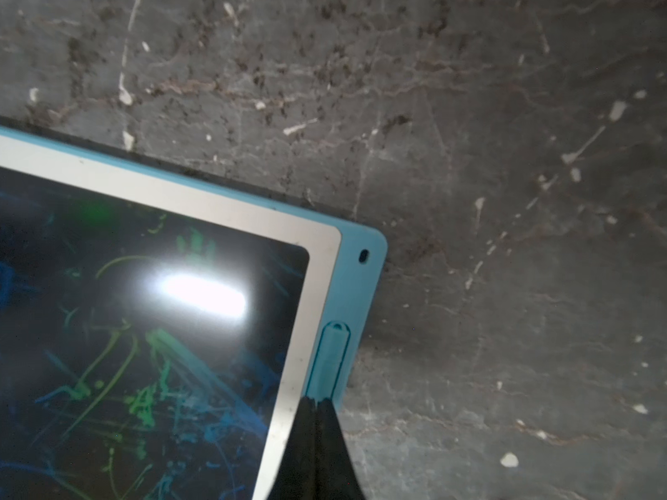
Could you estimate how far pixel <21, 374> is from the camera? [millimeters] 101 mm
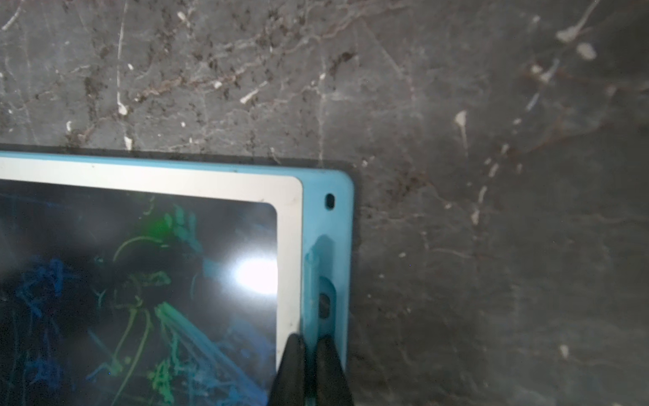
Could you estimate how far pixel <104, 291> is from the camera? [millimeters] 117 mm
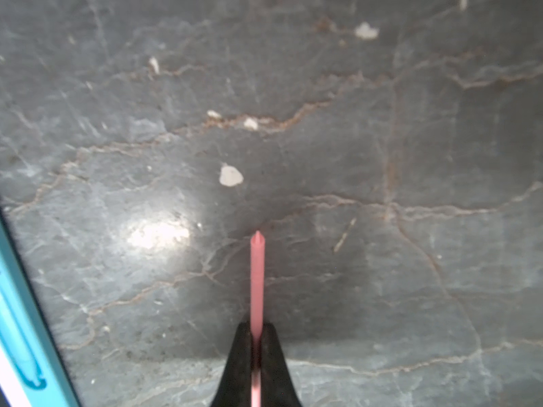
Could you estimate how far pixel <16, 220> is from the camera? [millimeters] 74 mm
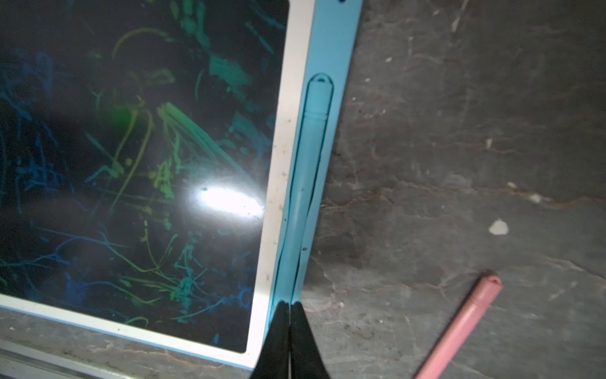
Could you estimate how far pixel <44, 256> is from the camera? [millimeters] 123 mm
